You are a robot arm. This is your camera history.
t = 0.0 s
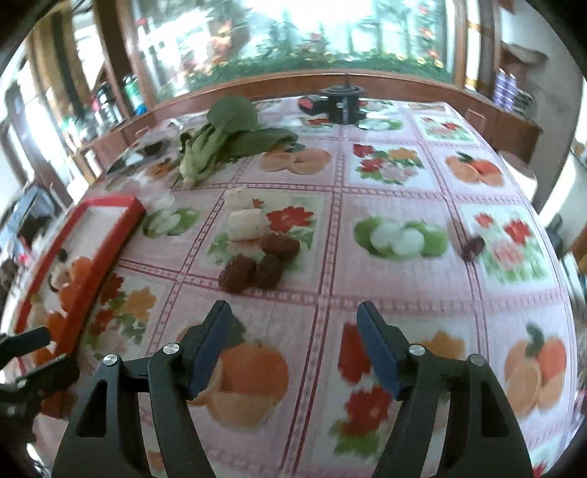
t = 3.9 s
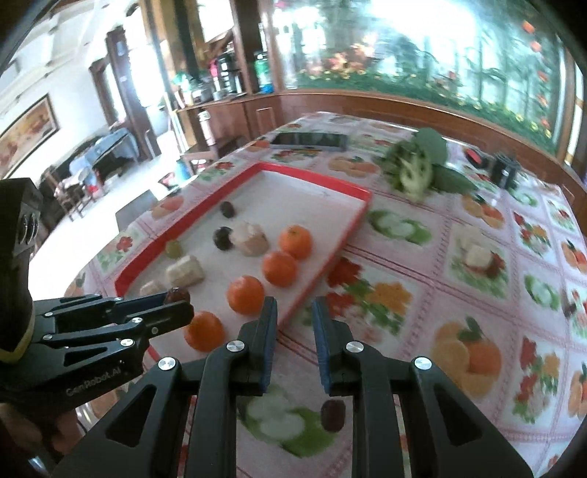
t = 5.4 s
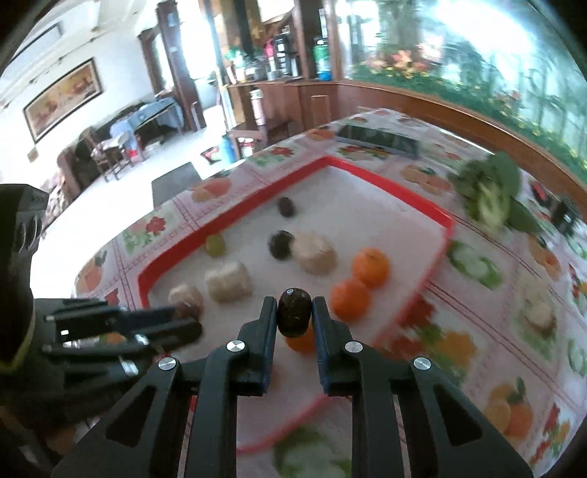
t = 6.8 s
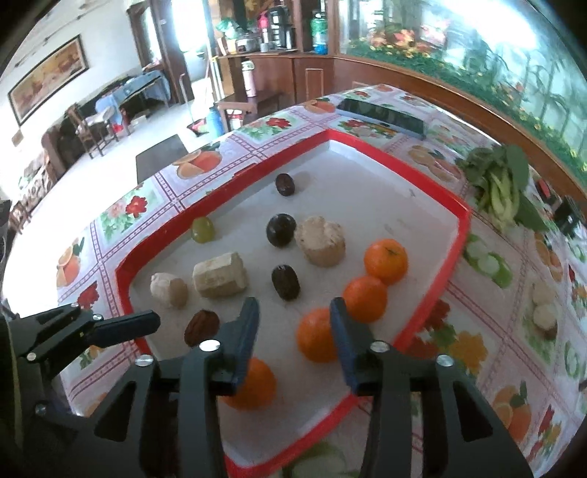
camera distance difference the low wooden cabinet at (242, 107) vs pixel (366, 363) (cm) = 111
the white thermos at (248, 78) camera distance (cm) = 108
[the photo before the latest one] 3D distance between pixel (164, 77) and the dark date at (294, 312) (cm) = 499
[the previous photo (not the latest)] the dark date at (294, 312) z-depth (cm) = 11
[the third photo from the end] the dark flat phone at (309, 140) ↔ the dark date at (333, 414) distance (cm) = 47
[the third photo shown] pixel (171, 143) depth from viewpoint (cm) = 290
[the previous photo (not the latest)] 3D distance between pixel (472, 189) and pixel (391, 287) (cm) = 21
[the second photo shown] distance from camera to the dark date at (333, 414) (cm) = 14
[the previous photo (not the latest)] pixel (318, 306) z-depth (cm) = 11
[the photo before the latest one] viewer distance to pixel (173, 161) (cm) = 236
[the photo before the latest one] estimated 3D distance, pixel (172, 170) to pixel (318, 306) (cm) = 122
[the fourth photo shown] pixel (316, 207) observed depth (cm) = 22
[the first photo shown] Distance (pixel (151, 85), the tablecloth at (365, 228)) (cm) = 155
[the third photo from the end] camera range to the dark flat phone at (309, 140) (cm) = 45
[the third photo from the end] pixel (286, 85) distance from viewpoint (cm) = 120
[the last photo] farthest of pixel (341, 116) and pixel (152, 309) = pixel (341, 116)
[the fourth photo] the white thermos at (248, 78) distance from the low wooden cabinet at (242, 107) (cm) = 19
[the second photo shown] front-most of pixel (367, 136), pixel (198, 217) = pixel (198, 217)
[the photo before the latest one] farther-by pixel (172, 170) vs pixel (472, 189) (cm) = 81
